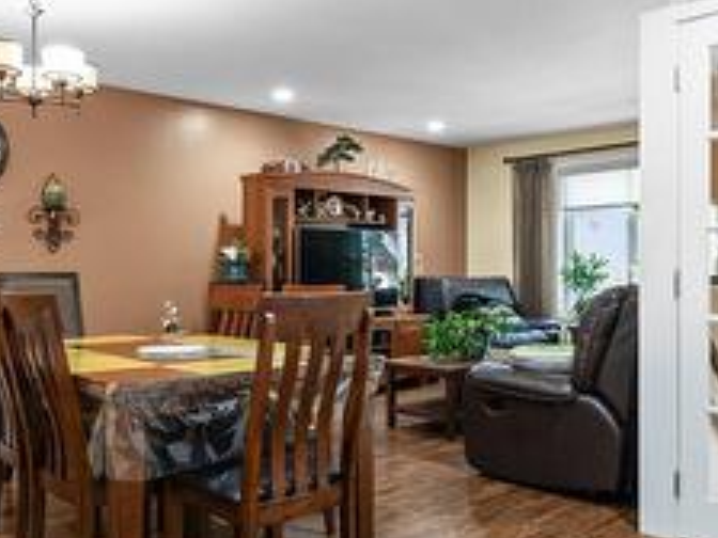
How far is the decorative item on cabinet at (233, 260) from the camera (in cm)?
603.7
